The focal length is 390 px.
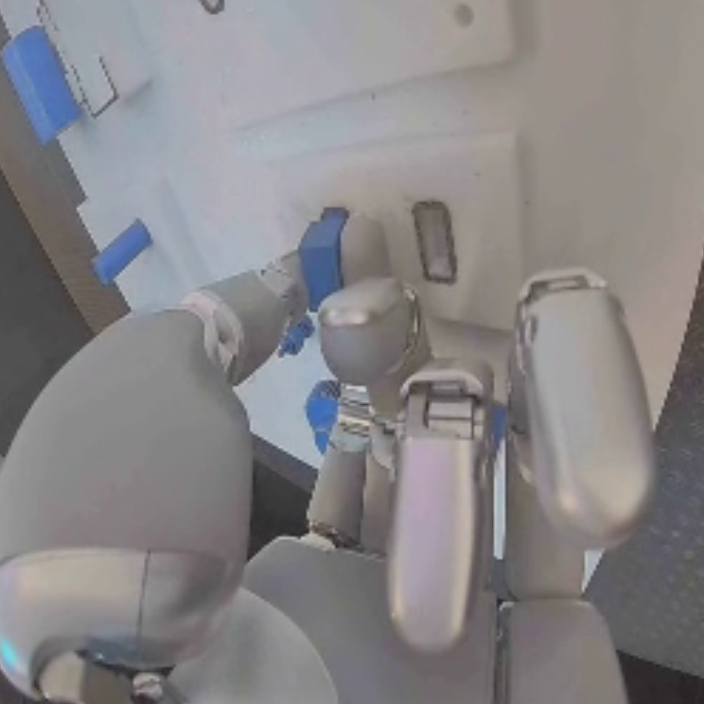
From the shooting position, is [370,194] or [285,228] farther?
[285,228]

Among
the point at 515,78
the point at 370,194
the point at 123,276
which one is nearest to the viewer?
the point at 515,78

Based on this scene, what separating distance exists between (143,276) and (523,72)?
26.0 centimetres

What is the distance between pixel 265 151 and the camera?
0.137 meters

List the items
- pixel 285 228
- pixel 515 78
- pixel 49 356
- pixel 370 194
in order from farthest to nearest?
pixel 49 356
pixel 285 228
pixel 370 194
pixel 515 78

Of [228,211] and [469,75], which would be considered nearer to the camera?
[469,75]

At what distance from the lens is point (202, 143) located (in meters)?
0.153

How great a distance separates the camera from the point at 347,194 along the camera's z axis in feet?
0.407

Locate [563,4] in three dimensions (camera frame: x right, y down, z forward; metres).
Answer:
(0.051, -0.061, 0.067)

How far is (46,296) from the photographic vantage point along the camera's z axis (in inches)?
34.13

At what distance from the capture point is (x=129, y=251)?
0.654 feet

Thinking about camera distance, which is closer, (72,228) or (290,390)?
(290,390)

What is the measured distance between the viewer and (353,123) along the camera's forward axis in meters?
0.113

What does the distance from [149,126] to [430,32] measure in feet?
0.502

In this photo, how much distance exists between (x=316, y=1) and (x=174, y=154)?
0.371 ft

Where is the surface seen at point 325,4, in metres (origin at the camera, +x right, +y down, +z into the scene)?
(-0.005, -0.076, 0.087)

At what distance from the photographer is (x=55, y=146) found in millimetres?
256

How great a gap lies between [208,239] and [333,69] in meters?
0.120

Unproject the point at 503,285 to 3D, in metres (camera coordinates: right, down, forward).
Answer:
(0.047, -0.016, 0.113)

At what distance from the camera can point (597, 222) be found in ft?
0.303

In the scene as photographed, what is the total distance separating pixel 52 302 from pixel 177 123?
3.520ft

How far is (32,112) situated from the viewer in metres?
0.165
